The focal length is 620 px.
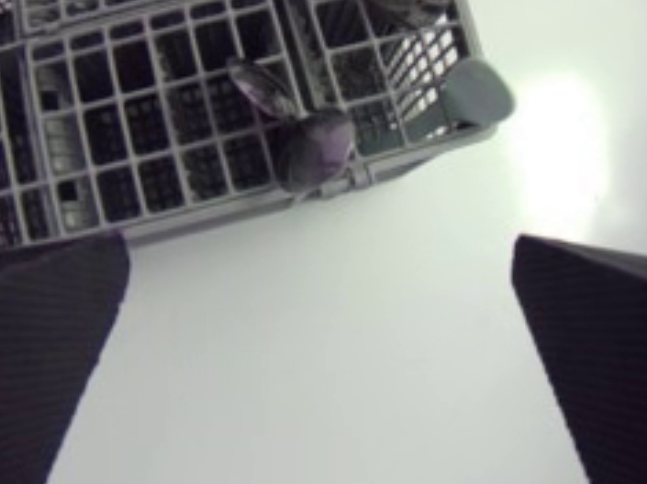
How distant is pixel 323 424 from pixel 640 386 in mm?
263

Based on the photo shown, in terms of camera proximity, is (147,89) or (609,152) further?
(609,152)

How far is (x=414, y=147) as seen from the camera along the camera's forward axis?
8.07 inches

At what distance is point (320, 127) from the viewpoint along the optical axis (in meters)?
0.174

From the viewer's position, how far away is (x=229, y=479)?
0.311 metres

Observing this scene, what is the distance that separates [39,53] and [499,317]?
0.848ft

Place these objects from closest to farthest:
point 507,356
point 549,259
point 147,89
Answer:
point 549,259
point 147,89
point 507,356

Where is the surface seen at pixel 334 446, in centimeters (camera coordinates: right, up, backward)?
(0.6, -10.9, -31.7)

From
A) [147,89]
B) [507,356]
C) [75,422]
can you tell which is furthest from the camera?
[507,356]

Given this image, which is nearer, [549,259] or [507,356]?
[549,259]

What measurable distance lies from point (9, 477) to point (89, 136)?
0.484 ft

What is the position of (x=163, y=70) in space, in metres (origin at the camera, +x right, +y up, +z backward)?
(-0.054, 0.057, -0.200)

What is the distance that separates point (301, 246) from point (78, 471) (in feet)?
0.566

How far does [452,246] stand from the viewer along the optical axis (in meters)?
0.327

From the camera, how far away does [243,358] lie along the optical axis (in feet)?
1.029

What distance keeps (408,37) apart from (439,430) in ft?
0.694

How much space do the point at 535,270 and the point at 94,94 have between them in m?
0.164

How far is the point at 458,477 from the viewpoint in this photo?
1.063ft

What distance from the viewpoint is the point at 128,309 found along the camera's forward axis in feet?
1.011

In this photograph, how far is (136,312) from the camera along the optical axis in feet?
1.013

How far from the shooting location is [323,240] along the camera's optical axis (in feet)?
1.050

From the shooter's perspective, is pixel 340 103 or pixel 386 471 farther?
pixel 386 471

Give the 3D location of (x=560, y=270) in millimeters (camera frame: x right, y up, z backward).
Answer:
(35, -6, -90)
